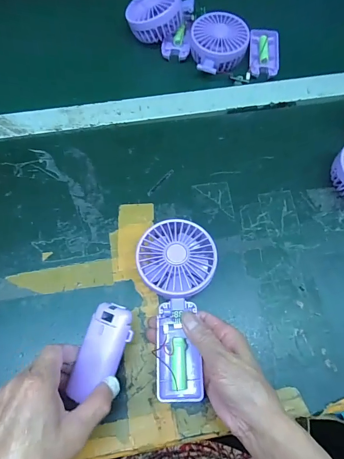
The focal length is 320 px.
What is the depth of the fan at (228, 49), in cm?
48.8
